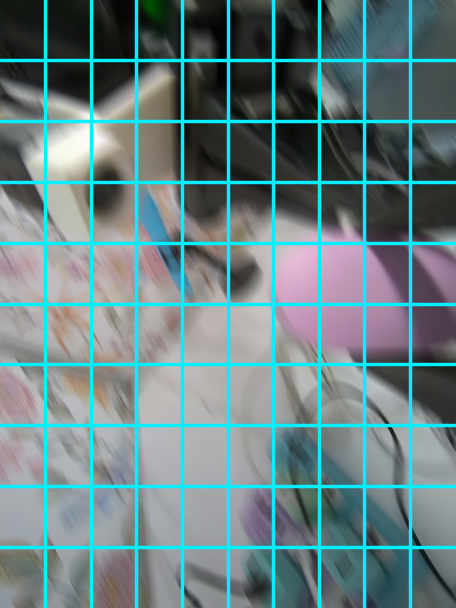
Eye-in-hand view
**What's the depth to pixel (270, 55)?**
0.114 m

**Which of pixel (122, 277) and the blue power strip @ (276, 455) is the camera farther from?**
Pixel (122, 277)

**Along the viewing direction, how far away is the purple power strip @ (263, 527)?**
0.308 m

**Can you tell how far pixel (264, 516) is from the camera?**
0.314 m

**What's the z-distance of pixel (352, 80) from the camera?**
0.657 m

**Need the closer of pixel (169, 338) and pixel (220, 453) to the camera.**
Pixel (220, 453)

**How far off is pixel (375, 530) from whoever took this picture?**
0.240 m

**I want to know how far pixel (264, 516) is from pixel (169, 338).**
0.588 m

